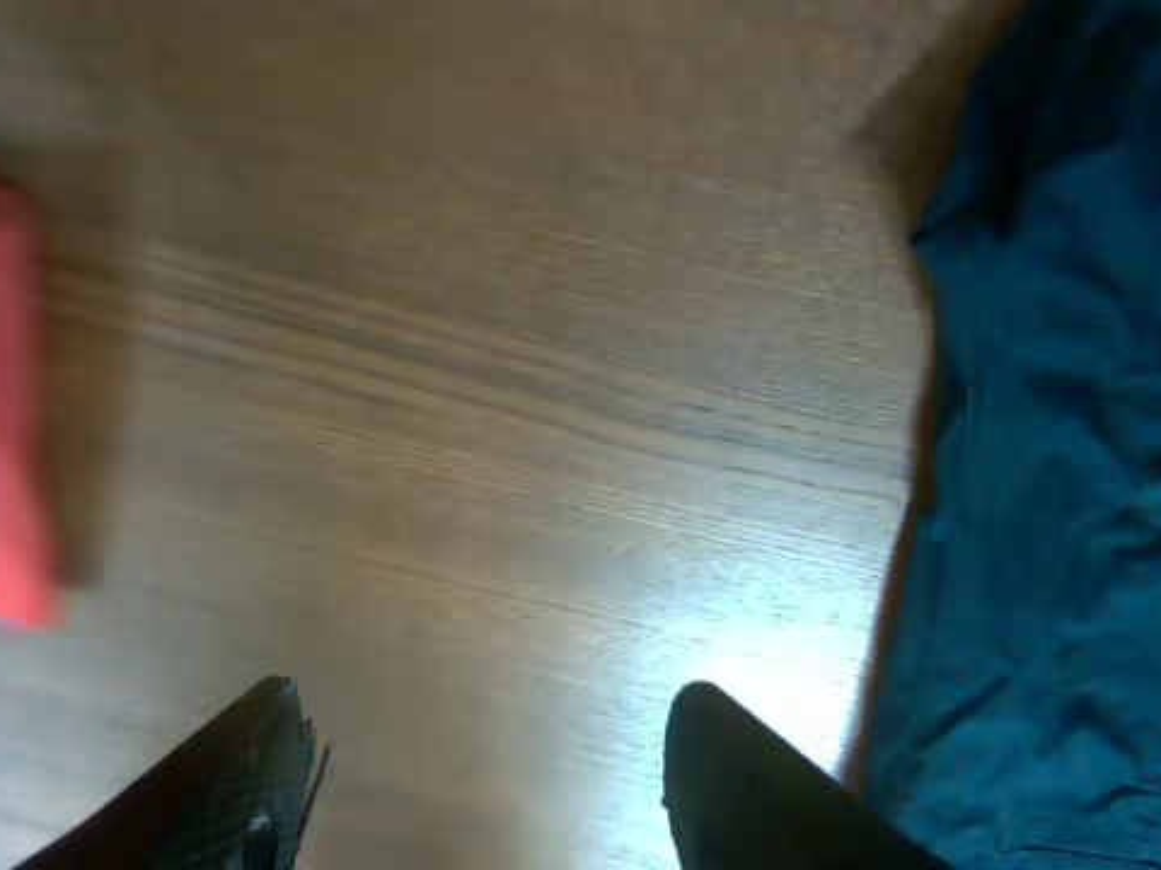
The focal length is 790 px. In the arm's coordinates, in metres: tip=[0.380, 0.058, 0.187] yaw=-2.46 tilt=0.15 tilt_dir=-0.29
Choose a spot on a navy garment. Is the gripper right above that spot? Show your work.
Navy garment: pixel (1096, 412)
Where the gripper would land: (532, 363)
Error right in the image ≈ 0.183 m
Error up in the image ≈ -0.006 m
Image right, in the arm's axes = (cos(yaw), sin(yaw)) = (cos(-2.46), sin(-2.46)) = (-0.777, -0.630)
Image up, in the arm's axes = (-sin(yaw), cos(yaw)) = (0.630, -0.777)
Move = error right × image right + error up × image up = 0.183 × (-0.777, -0.630) + (-0.006) × (0.630, -0.777) = (-0.146, -0.111) m
Goal = tip + move = (0.380, 0.058) + (-0.146, -0.111) = (0.234, -0.053) m
Length of the move = √((-0.146)² + (-0.111)²) = 0.183 m
Lined up (within 0.02 m)? 0.183 ≥ 0.02, so no
